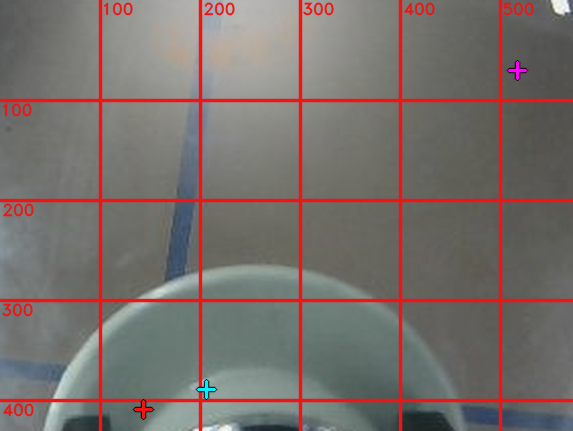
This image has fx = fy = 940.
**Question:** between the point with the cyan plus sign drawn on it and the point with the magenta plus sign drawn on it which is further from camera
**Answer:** The point with the magenta plus sign drawn on it

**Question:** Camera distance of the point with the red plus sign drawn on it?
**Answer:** About 0.149 m

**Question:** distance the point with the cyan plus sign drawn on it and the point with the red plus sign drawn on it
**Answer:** About 0.011 m

